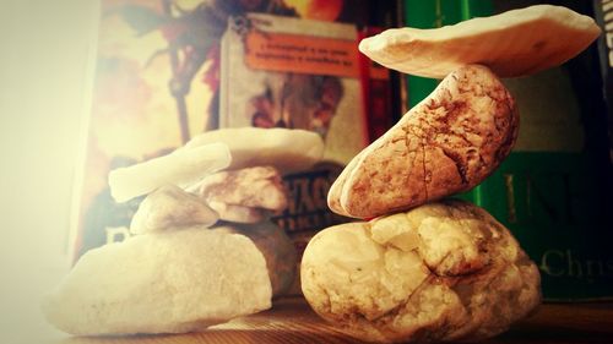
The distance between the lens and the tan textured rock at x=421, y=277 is 0.186 meters.
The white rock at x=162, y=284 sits 0.222 meters from the camera.
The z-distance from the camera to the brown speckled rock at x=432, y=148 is 0.196 meters.
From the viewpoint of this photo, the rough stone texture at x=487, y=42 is 0.189 meters away.
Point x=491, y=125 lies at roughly 0.196 meters from the camera.
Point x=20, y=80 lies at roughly 0.173 meters from the camera.
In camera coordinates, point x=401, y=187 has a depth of 0.196 meters.
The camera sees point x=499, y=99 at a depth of 0.197 meters.
